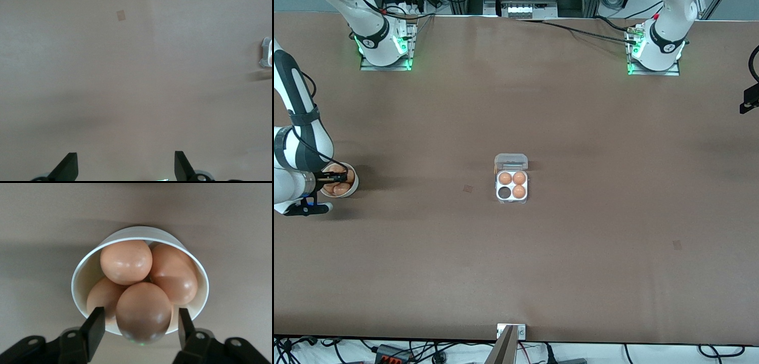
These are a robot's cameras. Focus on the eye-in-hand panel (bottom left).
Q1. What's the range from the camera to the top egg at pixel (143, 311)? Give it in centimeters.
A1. 13 centimeters.

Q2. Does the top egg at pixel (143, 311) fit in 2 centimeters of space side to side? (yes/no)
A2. No.

